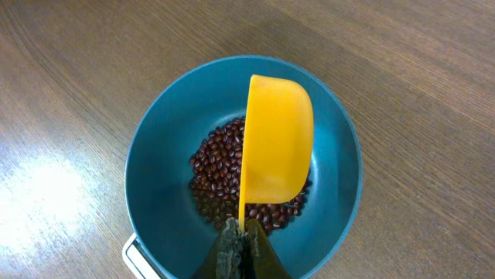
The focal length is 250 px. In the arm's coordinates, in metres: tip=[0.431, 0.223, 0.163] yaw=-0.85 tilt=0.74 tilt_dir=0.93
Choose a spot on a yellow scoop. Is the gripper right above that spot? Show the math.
Yellow scoop: at (277, 147)
Where the gripper would land: (273, 221)
Gap right in the image ≈ 0.013 m
Gap up in the image ≈ 0.033 m
Image right, in the arm's axes = (cos(yaw), sin(yaw)) = (cos(-0.85), sin(-0.85)) = (0.660, -0.751)
Image up, in the arm's axes = (-sin(yaw), cos(yaw)) = (0.751, 0.660)
Move = gap right · image right + gap up · image up = 0.013 · (0.660, -0.751) + 0.033 · (0.751, 0.660) = (0.033, 0.012) m
Target = tip + move = (0.431, 0.223) + (0.033, 0.012) = (0.464, 0.235) m
Distance to move = √(0.033² + 0.012²) = 0.035 m
Lined up (within 0.02 m)? 0.035 ≥ 0.02, so no
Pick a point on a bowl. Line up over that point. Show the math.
Bowl: at (203, 100)
Where the gripper would land: (273, 221)
Gap right in the image ≈ -0.058 m
Gap up in the image ≈ 0.105 m
Image right, in the arm's axes = (cos(yaw), sin(yaw)) = (cos(-0.85), sin(-0.85)) = (0.660, -0.751)
Image up, in the arm's axes = (-sin(yaw), cos(yaw)) = (0.751, 0.660)
Move = gap right · image right + gap up · image up = -0.058 · (0.660, -0.751) + 0.105 · (0.751, 0.660) = (0.041, 0.113) m
Target = tip + move = (0.431, 0.223) + (0.041, 0.113) = (0.472, 0.336) m
Distance to move = √(0.041² + 0.113²) = 0.120 m
Lined up before the move (within 0.02 m)? 0.120 ≥ 0.02, so no
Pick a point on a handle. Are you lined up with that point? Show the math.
Handle: at (138, 258)
Where the gripper would land: (273, 221)
Gap right in the image ≈ -0.143 m
Gap up in the image ≈ -0.038 m
Image right, in the arm's axes = (cos(yaw), sin(yaw)) = (cos(-0.85), sin(-0.85)) = (0.660, -0.751)
Image up, in the arm's axes = (-sin(yaw), cos(yaw)) = (0.751, 0.660)
Move = gap right · image right + gap up · image up = -0.143 · (0.660, -0.751) + (-0.038) · (0.751, 0.660) = (-0.123, 0.082) m
Target = tip + move = (0.431, 0.223) + (-0.123, 0.082) = (0.308, 0.305) m
Distance to move = √((-0.123)² + 0.082²) = 0.148 m
Lined up (within 0.02 m)? 0.148 ≥ 0.02, so no
